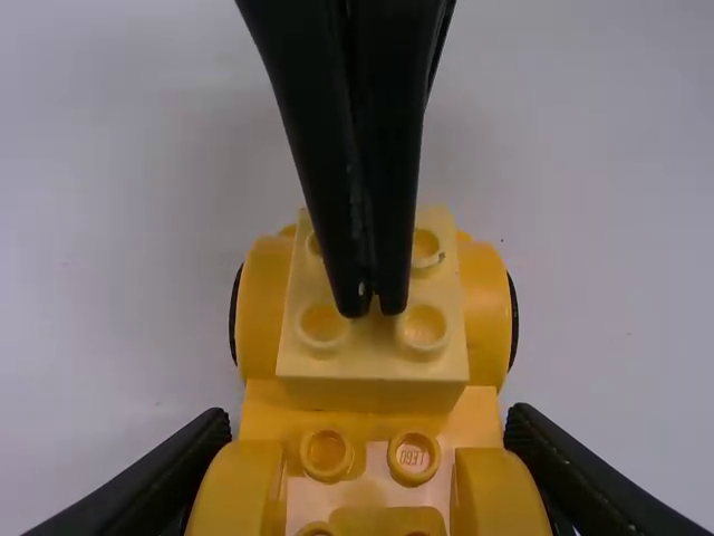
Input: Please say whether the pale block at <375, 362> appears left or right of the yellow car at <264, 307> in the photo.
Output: Right
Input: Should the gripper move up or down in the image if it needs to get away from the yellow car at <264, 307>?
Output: Down
